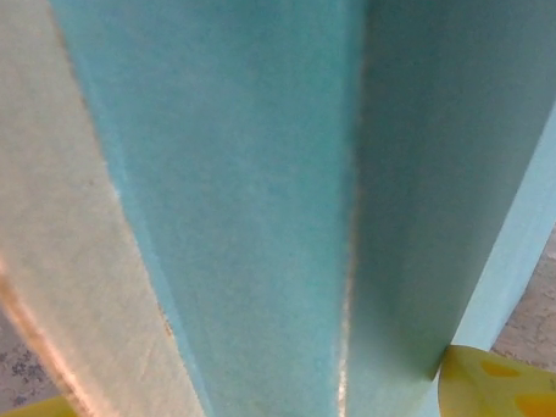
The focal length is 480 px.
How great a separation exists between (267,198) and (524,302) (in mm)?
176

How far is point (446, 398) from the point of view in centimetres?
8.7

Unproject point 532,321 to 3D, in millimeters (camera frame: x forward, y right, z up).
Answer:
(193, 107, -48)

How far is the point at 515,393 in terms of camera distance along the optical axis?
7.0 centimetres

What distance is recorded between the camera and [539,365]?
0.658 feet

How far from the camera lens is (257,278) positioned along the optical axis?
0.207ft

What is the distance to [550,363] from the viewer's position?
0.639ft

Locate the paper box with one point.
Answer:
[296,146]

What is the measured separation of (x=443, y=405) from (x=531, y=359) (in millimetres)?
142

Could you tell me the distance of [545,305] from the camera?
0.602ft

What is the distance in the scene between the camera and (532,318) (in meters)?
0.19

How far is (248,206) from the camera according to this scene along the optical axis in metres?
0.06

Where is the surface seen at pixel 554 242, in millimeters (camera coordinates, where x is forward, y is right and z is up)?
(166, 102, -12)
